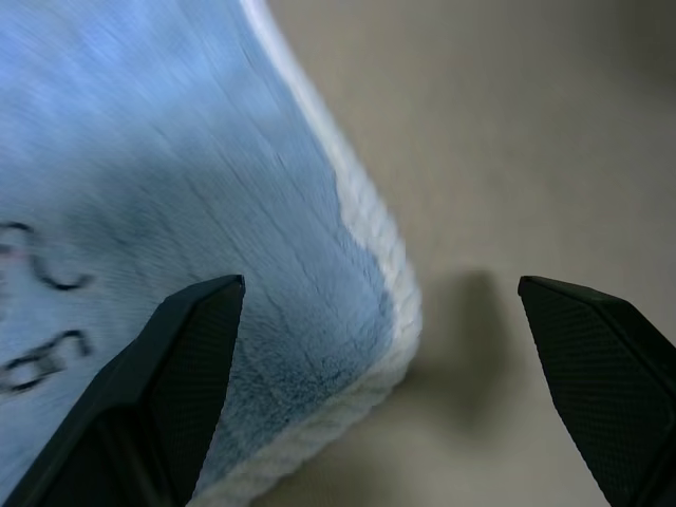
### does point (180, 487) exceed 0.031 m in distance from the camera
yes

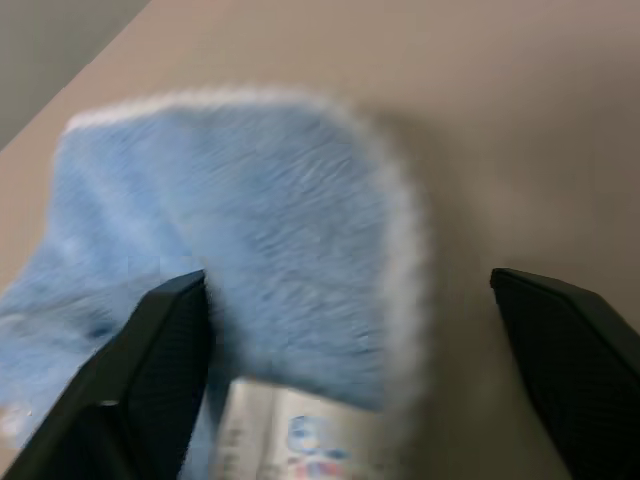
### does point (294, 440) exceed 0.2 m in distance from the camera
no

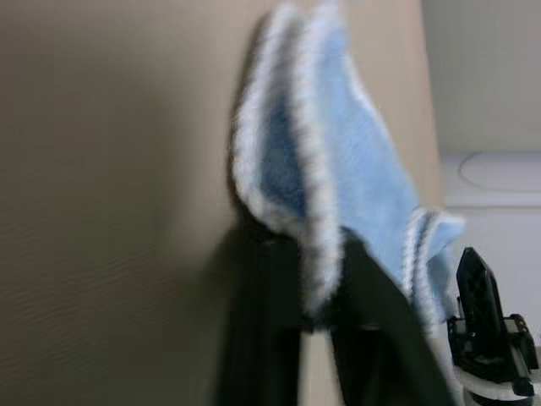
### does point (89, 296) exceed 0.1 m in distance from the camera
no

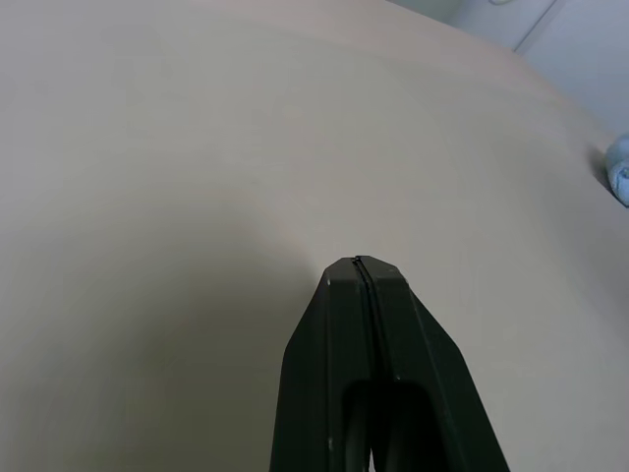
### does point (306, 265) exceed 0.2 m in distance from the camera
no

